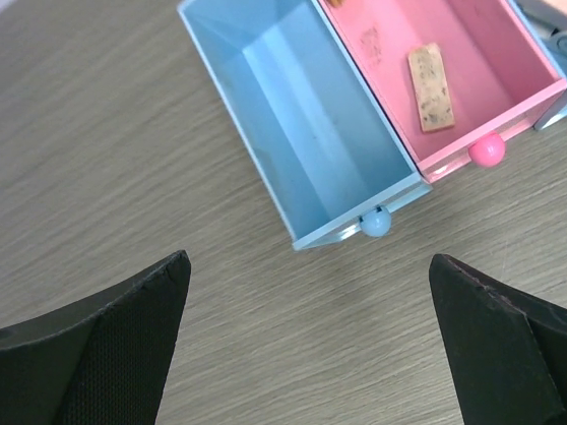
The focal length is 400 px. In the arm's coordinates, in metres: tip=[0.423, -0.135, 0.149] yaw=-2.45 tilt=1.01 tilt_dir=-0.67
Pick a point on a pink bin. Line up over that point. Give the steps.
Pink bin: pixel (404, 8)
Where the gripper would land: (375, 257)
Error right in the picture ~ 0.025 m
Error up in the picture ~ 0.169 m
Picture right, in the arm's axes = (cos(yaw), sin(yaw)) = (cos(-2.45), sin(-2.45)) = (-0.770, -0.638)
Picture up, in the arm's axes = (-sin(yaw), cos(yaw)) = (0.638, -0.770)
Move = error right * picture right + error up * picture up = 0.025 * (-0.770, -0.638) + 0.169 * (0.638, -0.770) = (0.089, -0.146) m
Target = tip + move = (0.423, -0.135) + (0.089, -0.146) = (0.512, -0.281) m
Length of the move = sqrt(0.089**2 + (-0.146)**2) = 0.171 m
Lined up before the move (within 0.02 m)? 0.171 >= 0.02, so no
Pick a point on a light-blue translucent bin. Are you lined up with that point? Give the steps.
Light-blue translucent bin: pixel (336, 170)
Where the gripper would land: (375, 257)
Error right in the picture ~ -0.025 m
Error up in the picture ~ 0.061 m
Picture right, in the arm's axes = (cos(yaw), sin(yaw)) = (cos(-2.45), sin(-2.45)) = (-0.770, -0.638)
Picture up, in the arm's axes = (-sin(yaw), cos(yaw)) = (0.638, -0.770)
Move = error right * picture right + error up * picture up = -0.025 * (-0.770, -0.638) + 0.061 * (0.638, -0.770) = (0.058, -0.031) m
Target = tip + move = (0.423, -0.135) + (0.058, -0.031) = (0.481, -0.166) m
Length of the move = sqrt(0.058**2 + (-0.031)**2) = 0.066 m
Lined up (within 0.02 m)? 0.066 >= 0.02, so no
